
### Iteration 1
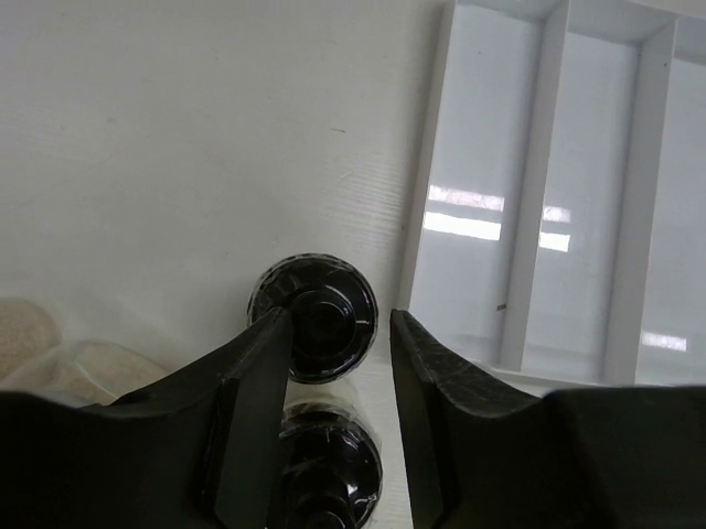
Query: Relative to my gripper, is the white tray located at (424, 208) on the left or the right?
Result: Right, no doubt.

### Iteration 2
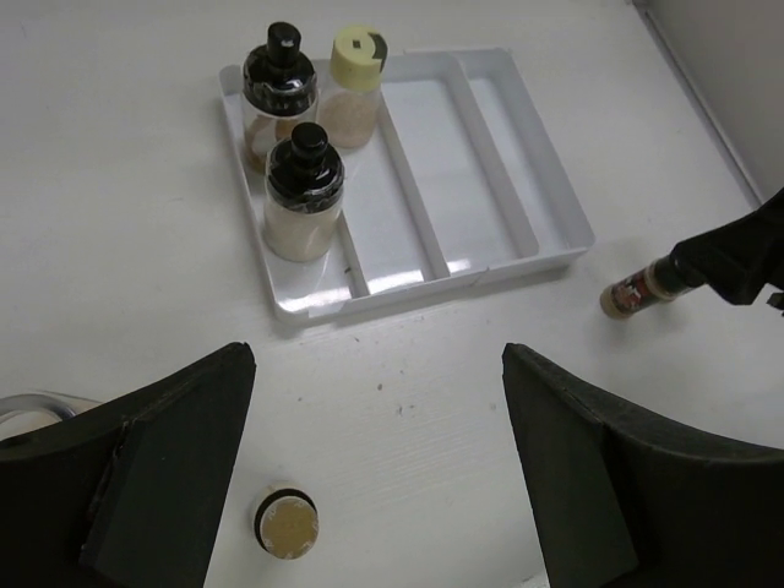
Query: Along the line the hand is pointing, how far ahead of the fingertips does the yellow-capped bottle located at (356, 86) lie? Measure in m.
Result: The yellow-capped bottle located at (356, 86): 0.333 meters.
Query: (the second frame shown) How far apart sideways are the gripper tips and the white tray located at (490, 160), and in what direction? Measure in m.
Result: For the white tray located at (490, 160): 0.112 meters to the right.
